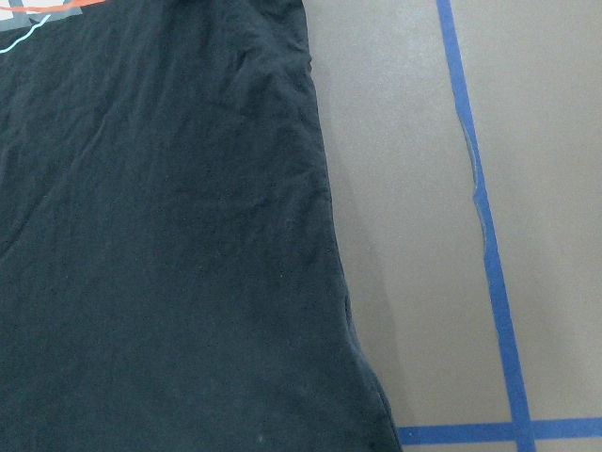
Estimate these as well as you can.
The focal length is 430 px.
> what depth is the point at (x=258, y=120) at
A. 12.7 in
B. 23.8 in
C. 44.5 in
A
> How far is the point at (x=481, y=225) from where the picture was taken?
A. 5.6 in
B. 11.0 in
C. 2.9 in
B
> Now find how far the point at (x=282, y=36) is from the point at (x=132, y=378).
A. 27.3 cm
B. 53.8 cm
A
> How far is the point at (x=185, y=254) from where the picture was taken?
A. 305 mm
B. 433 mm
A
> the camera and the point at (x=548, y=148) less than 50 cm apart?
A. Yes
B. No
A
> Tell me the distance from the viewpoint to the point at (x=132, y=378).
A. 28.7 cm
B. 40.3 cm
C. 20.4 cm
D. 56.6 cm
A
